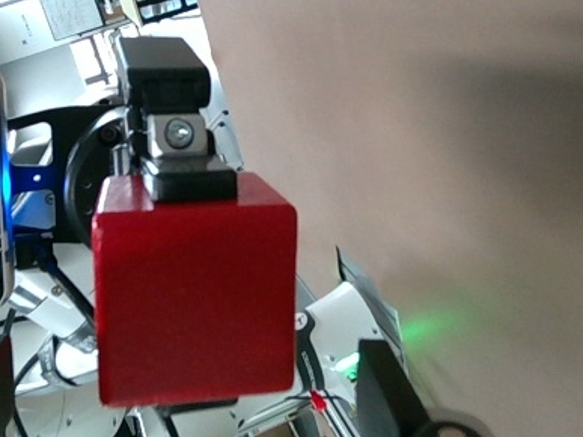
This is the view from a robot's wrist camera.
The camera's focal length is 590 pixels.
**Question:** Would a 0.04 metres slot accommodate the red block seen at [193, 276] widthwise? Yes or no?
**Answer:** No

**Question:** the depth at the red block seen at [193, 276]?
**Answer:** Roughly 0.165 metres

